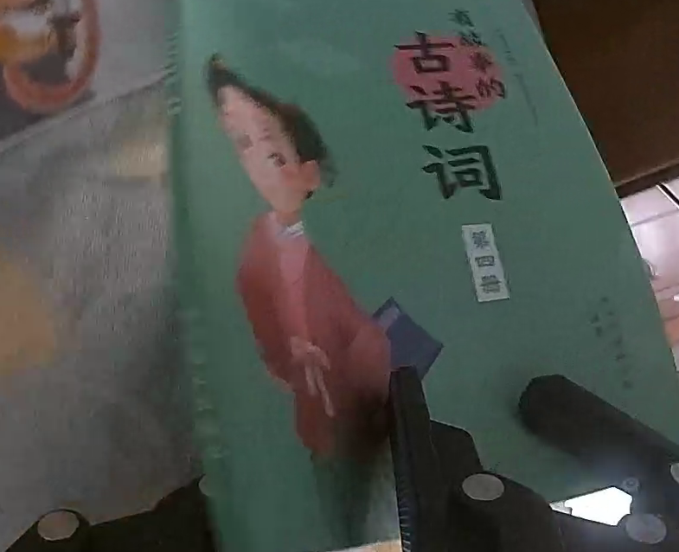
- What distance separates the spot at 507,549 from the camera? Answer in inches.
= 2.5
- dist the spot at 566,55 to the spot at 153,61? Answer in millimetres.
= 405
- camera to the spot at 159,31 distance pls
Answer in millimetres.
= 164
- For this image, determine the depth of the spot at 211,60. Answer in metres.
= 0.148
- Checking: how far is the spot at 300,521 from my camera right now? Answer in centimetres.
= 9.7
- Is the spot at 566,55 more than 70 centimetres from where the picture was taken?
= No
